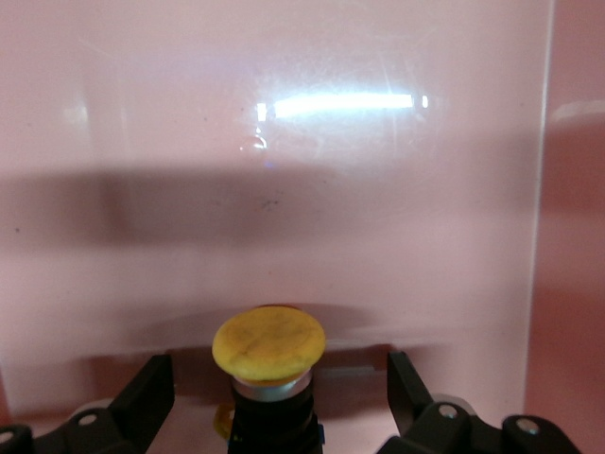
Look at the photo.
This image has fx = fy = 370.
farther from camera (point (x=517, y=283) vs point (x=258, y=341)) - point (x=517, y=283)
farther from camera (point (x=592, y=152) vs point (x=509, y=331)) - point (x=509, y=331)
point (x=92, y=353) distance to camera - 15 centimeters
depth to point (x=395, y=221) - 14 centimeters
